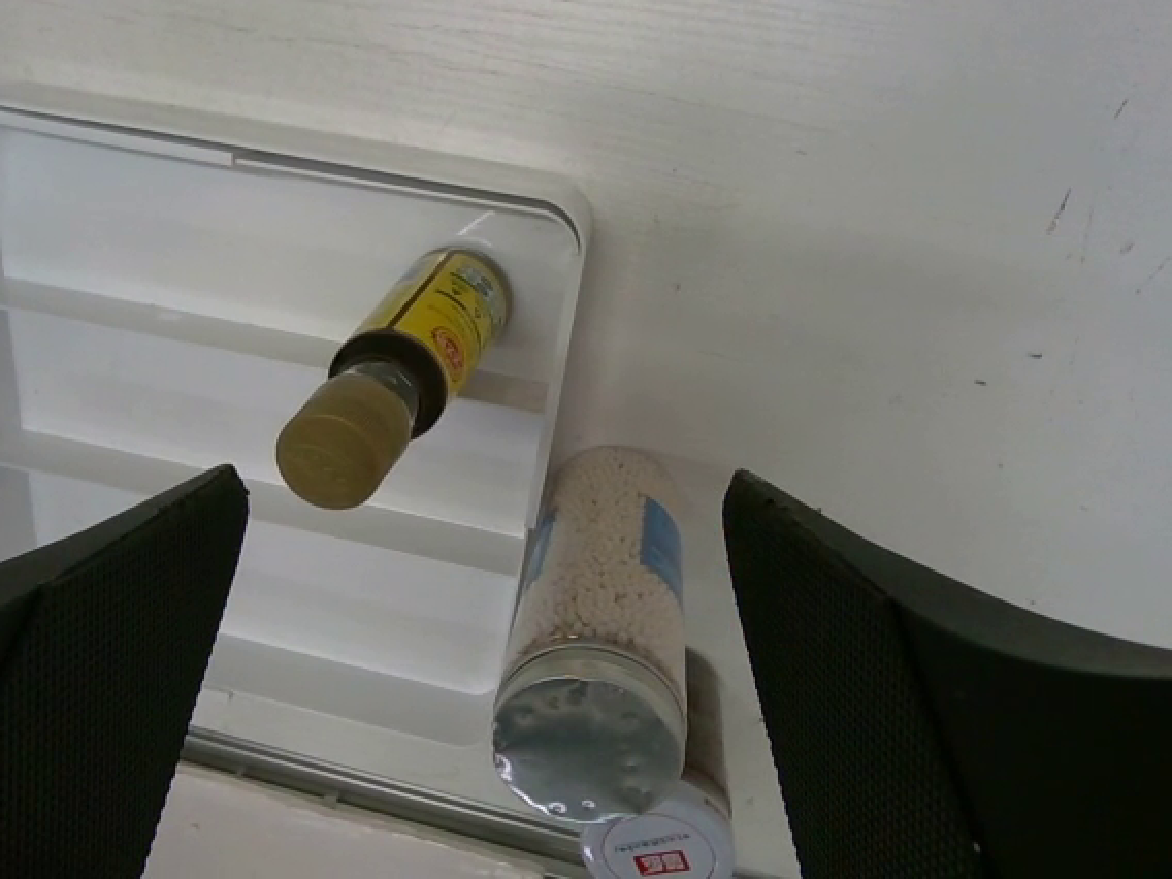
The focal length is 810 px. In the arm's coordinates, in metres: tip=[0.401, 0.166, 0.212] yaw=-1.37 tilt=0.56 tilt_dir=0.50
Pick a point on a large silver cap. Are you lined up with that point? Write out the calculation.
Large silver cap: at (587, 719)
Where the gripper would land: (577, 294)
Gap right in the picture: about 0.018 m
Gap up in the picture: about -0.099 m
Picture right, in the arm's axes = (cos(yaw), sin(yaw)) = (cos(-1.37), sin(-1.37)) = (0.199, -0.980)
Picture up, in the arm's axes = (-sin(yaw), cos(yaw)) = (0.980, 0.199)
Move = gap right * picture right + gap up * picture up = 0.018 * (0.199, -0.980) + (-0.099) * (0.980, 0.199) = (-0.093, -0.037) m
Goal = tip + move = (0.401, 0.166) + (-0.093, -0.037) = (0.308, 0.129) m
Distance to move = sqrt((-0.093)^2 + (-0.037)^2) = 0.100 m
Lined up (within 0.02 m)? 0.100 >= 0.02, so no
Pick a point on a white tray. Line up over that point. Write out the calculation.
White tray: at (151, 275)
Where the gripper would land: (577, 294)
Gap right in the picture: about -0.195 m
Gap up in the picture: about -0.009 m (as if seen from straight overhead; perspective puts the point's pixel above the landing spot)
Picture right, in the arm's axes = (cos(yaw), sin(yaw)) = (cos(-1.37), sin(-1.37)) = (0.199, -0.980)
Picture up, in the arm's axes = (-sin(yaw), cos(yaw)) = (0.980, 0.199)
Move = gap right * picture right + gap up * picture up = -0.195 * (0.199, -0.980) + (-0.009) * (0.980, 0.199) = (-0.048, 0.189) m
Goal = tip + move = (0.401, 0.166) + (-0.048, 0.189) = (0.353, 0.355) m
Distance to move = sqrt((-0.048)^2 + 0.189^2) = 0.195 m
Lined up before moving (within 0.02 m)? 0.195 >= 0.02, so no
